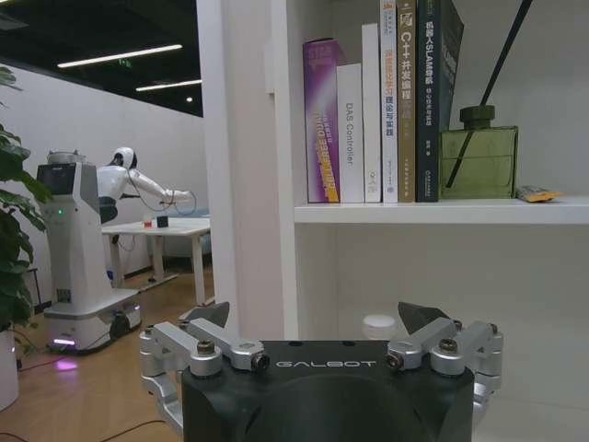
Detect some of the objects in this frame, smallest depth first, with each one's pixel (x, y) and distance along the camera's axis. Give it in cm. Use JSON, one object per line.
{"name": "small yellow packet", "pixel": [526, 193], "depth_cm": 40.2}
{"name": "black book", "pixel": [441, 28], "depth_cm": 40.5}
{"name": "brown book", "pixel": [407, 16], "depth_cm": 40.7}
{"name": "white book", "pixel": [370, 46], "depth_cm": 42.3}
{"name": "white book", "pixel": [388, 163], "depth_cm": 43.5}
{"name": "white book", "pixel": [349, 76], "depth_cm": 44.1}
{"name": "purple book", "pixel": [321, 57], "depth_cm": 44.9}
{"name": "green glass bottle", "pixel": [479, 160], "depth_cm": 45.6}
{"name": "white mobile robot", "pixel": [86, 314], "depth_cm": 236.9}
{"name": "small black box", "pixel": [162, 221], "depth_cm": 324.1}

